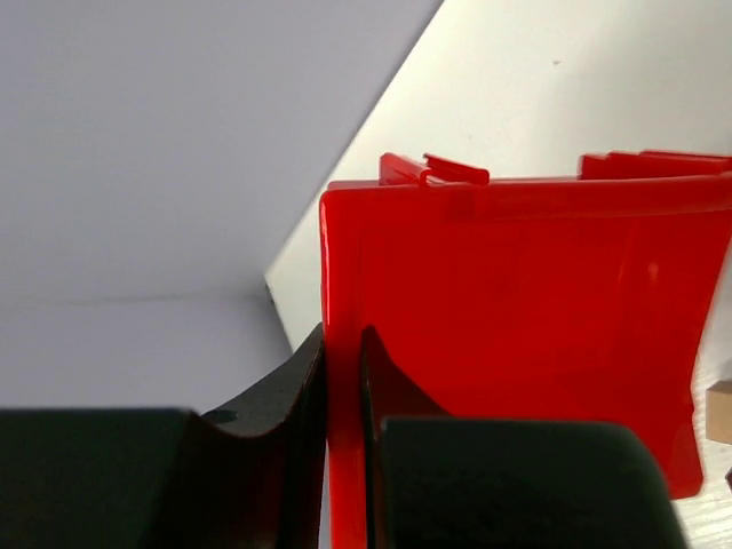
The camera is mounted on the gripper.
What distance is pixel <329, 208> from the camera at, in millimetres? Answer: 106 mm, roughly.
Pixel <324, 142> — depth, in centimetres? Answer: Roughly 51.9 cm.
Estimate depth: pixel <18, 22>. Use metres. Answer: Somewhere near 0.299 m.
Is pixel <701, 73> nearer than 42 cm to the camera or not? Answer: yes
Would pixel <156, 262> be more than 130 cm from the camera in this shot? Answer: no
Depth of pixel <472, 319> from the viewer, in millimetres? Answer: The camera is 194 mm from pixel <472, 319>.
